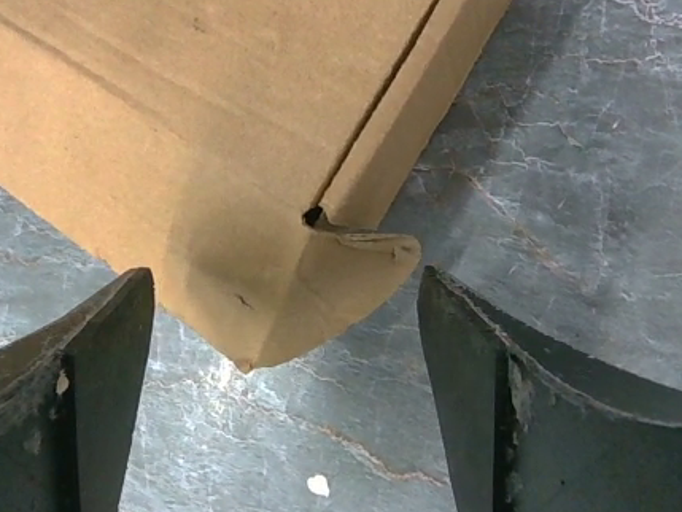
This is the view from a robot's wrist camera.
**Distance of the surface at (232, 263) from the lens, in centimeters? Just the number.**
14.7

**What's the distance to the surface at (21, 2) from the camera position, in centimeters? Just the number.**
15.7

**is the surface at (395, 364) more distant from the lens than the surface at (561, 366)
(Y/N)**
Y

